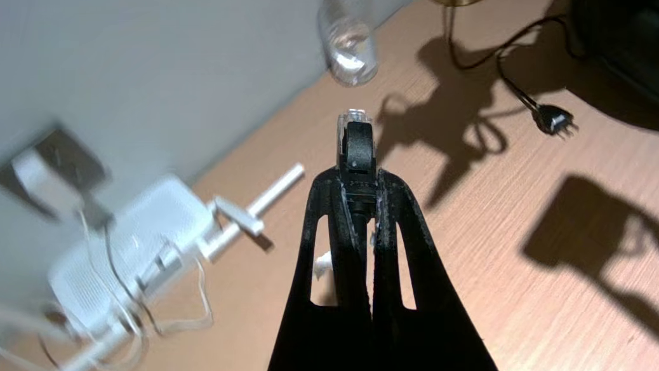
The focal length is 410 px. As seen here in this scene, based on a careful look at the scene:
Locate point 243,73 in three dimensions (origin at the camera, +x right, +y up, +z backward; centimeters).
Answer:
(-12.6, 16.3, -60.5)

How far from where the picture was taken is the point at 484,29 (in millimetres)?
668

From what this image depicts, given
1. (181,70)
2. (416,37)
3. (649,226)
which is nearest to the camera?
(649,226)

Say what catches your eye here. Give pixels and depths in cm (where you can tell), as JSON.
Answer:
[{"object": "router", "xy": [126, 252], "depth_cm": 51.7}, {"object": "clear-tipped plug", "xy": [355, 115]}]

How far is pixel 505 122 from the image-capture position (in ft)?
1.800

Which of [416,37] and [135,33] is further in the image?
[416,37]

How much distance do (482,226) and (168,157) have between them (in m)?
0.425

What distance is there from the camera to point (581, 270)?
16.45 inches

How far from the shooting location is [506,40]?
638mm

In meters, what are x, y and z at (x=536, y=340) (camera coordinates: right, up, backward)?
(0.197, -0.147, -0.389)

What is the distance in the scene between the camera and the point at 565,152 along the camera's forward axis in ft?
1.643

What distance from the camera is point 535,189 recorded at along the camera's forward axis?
1.581 feet

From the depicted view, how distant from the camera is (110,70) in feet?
1.574

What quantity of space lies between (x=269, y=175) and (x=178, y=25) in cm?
22.3

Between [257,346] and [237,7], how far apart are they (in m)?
0.428

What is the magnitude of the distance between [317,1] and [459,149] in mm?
315

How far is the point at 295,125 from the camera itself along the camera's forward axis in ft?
2.107

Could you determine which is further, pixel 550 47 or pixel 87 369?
pixel 550 47
